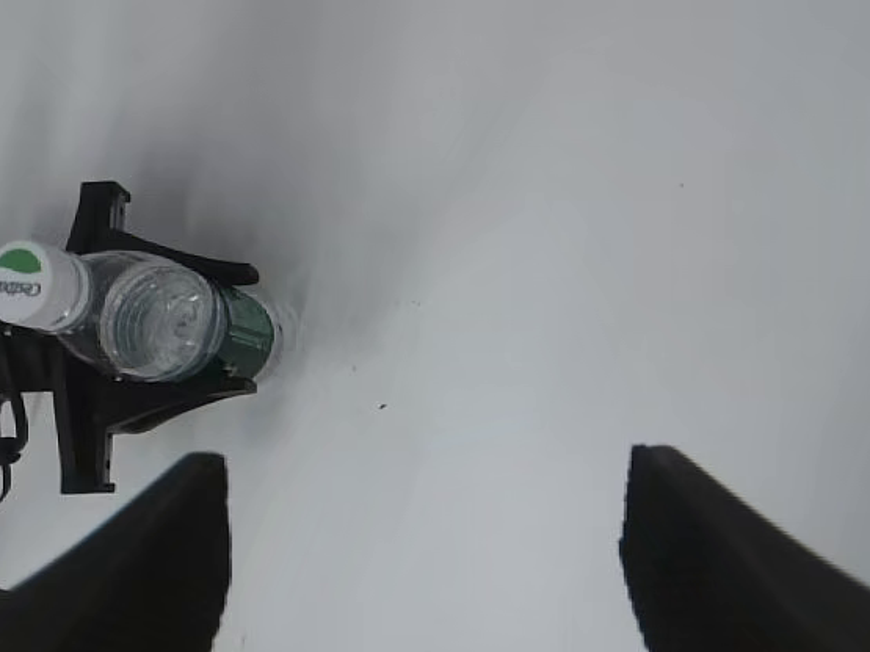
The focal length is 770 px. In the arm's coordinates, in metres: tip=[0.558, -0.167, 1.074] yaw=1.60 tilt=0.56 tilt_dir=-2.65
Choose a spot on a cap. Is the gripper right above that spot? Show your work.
Cap: pixel (36, 286)
Where the gripper would land: (569, 430)
Error right in the picture ~ -0.176 m
Error up in the picture ~ 0.060 m
Picture right, in the arm's axes = (cos(yaw), sin(yaw)) = (cos(1.60), sin(1.60)) = (-0.029, 1.000)
Picture up, in the arm's axes = (-sin(yaw), cos(yaw)) = (-1.000, -0.029)
Move = error right * picture right + error up * picture up = -0.176 * (-0.029, 1.000) + 0.060 * (-1.000, -0.029) = (-0.055, -0.178) m
Target = tip + move = (0.558, -0.167) + (-0.055, -0.178) = (0.503, -0.345) m
Length of the move = sqrt((-0.055)**2 + (-0.178)**2) = 0.186 m
Lined up (within 0.02 m)? 0.186 >= 0.02, so no
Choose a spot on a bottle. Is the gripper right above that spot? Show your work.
Bottle: pixel (130, 312)
Where the gripper would land: (569, 430)
Error right in the picture ~ -0.171 m
Error up in the picture ~ 0.055 m
Picture right, in the arm's axes = (cos(yaw), sin(yaw)) = (cos(1.60), sin(1.60)) = (-0.029, 1.000)
Picture up, in the arm's axes = (-sin(yaw), cos(yaw)) = (-1.000, -0.029)
Move = error right * picture right + error up * picture up = -0.171 * (-0.029, 1.000) + 0.055 * (-1.000, -0.029) = (-0.050, -0.173) m
Target = tip + move = (0.558, -0.167) + (-0.050, -0.173) = (0.508, -0.340) m
Length of the move = sqrt((-0.050)**2 + (-0.173)**2) = 0.180 m
Lined up (within 0.02 m)? 0.180 >= 0.02, so no
